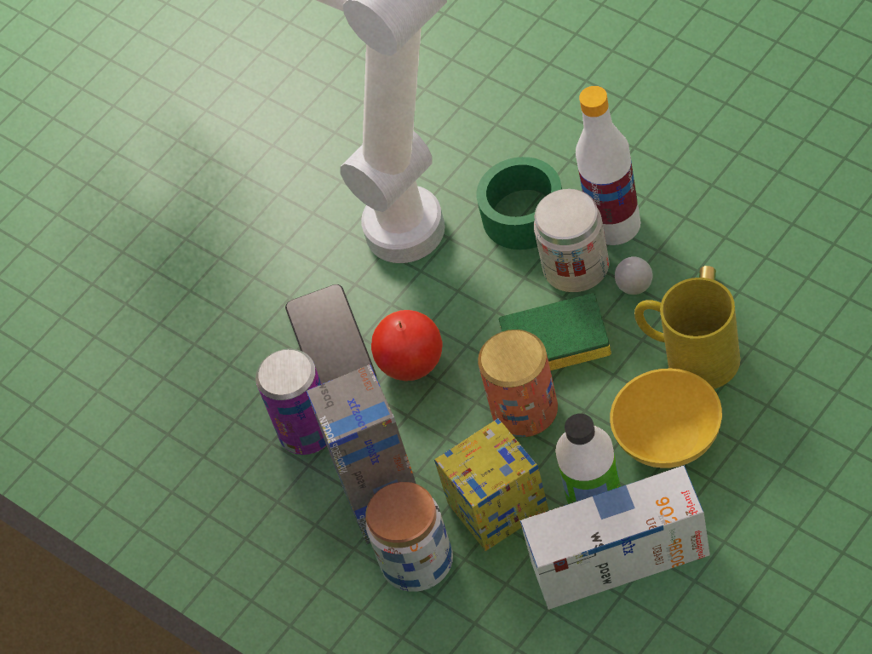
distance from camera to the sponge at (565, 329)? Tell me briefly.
It's roughly 2.68 m from the lens.

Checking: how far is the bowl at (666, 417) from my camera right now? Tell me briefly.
The depth is 2.62 m.

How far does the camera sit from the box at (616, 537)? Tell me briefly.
Maybe 2.44 m.

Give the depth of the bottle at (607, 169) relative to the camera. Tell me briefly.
Roughly 2.65 m.

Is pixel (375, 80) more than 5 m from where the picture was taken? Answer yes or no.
no

